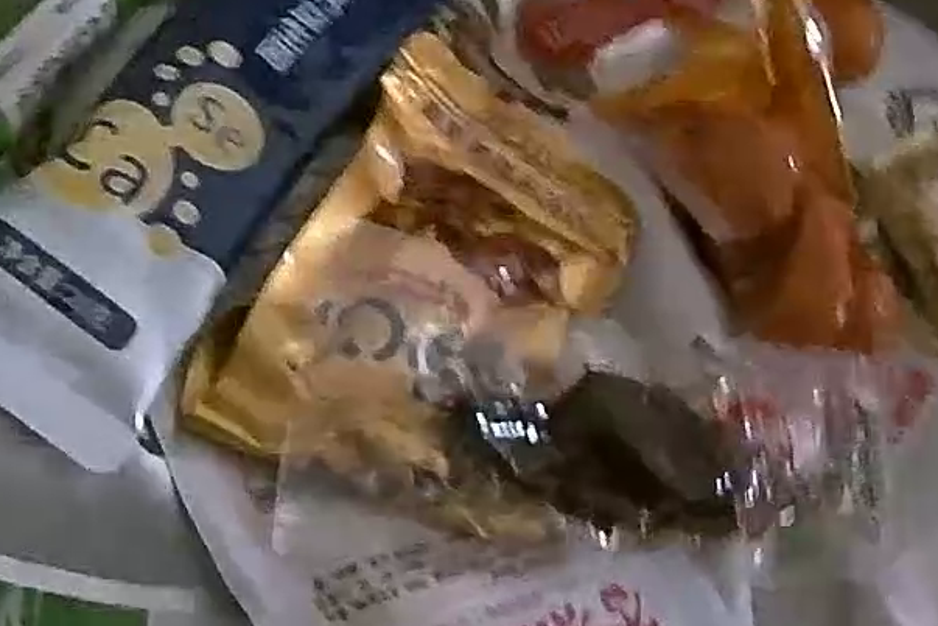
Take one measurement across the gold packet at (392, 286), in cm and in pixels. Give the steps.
True size ≈ 4.7 cm
Endpoints: (304, 226), (532, 383)
Size in the image = √((532 − 304)² + (383 − 226)²) = 277 px
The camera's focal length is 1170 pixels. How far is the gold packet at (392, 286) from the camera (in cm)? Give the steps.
Depth = focal length × true size / size in the image = 1170 × 4.7 / 277 = 19.9 cm
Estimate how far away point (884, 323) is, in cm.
25.6
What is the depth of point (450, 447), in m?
0.19
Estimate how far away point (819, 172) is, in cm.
24.9
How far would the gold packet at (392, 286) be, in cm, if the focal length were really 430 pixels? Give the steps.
Depth = focal length × true size / size in the image = 430 × 4.7 / 277 = 7.3 cm
